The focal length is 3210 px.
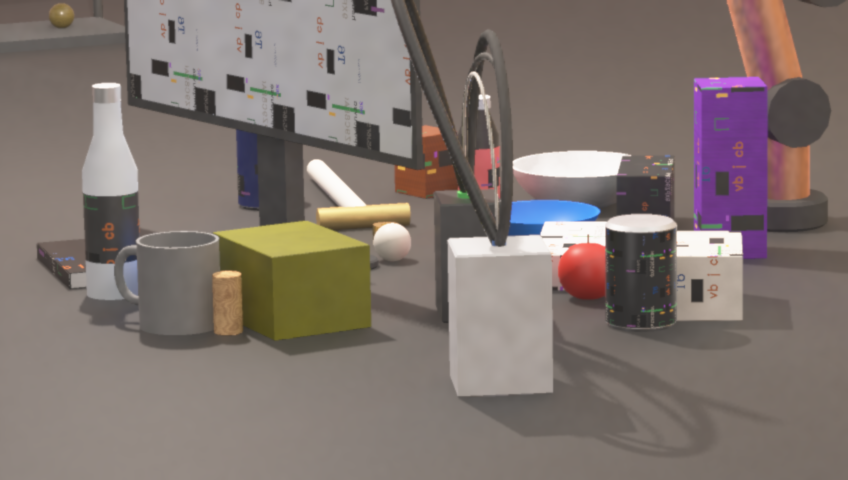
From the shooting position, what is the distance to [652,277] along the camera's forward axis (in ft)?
10.783

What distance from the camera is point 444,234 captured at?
3.334m

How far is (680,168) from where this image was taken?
4.176 m

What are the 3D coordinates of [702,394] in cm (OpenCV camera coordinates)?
(26.5, 14.7, 305.1)

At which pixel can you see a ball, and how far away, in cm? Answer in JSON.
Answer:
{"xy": [392, 242], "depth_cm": 363.2}

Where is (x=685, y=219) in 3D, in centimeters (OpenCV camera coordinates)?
(31.4, -2.5, 385.5)

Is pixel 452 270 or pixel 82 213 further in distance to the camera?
pixel 82 213

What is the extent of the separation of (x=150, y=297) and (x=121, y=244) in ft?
0.554

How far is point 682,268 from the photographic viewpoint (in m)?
3.335

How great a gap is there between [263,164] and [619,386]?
715 millimetres

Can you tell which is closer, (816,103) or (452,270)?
(452,270)

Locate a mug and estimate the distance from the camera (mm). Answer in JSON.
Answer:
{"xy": [172, 281], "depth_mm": 3313}

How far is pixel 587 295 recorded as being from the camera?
11.251ft

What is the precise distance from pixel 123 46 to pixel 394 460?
257.4cm

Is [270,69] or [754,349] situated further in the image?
[270,69]

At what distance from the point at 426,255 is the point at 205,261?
1.403 ft

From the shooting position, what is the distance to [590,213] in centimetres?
375.2

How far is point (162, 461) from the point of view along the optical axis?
9.376 ft

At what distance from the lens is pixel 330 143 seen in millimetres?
3526
